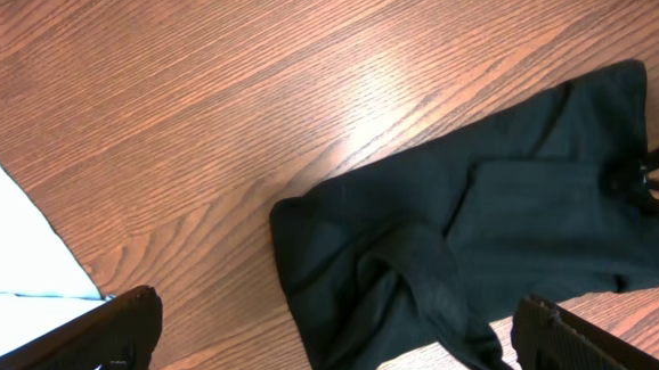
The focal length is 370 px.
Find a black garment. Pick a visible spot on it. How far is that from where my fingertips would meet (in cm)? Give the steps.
Where the fingertips would meet: at (335, 307), depth ≈ 9.5 cm
Black garment: at (476, 222), depth ≈ 34.9 cm
Forward = object depth - fingertip depth = 34.9 - 9.5 = 25.4 cm
Right of the fingertips ≈ 13.0 cm
Down from the fingertips ≈ 1.0 cm
Distance = √(forward² + right² + down²) = √(25.4² + 13.0² + 1.0²) = 28.6 cm
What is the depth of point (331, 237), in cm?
34.1
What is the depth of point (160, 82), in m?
0.35
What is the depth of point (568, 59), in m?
0.36
